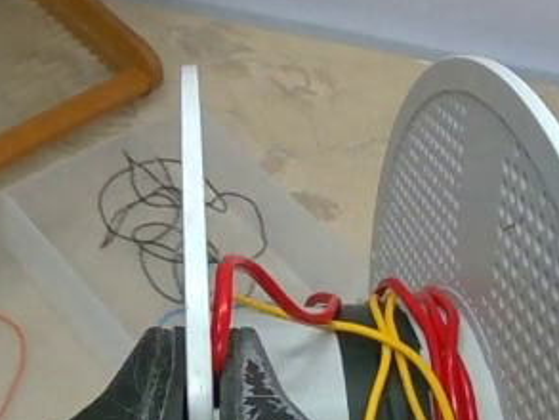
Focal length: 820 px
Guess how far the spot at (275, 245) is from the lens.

55 centimetres

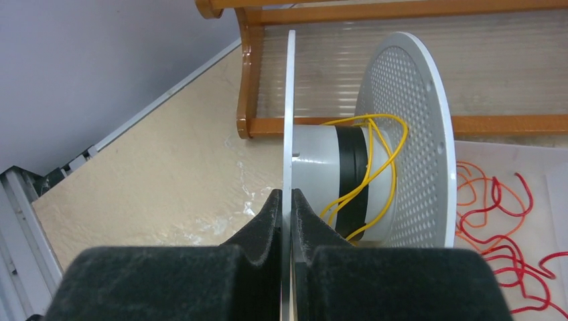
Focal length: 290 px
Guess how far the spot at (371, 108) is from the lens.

21 centimetres

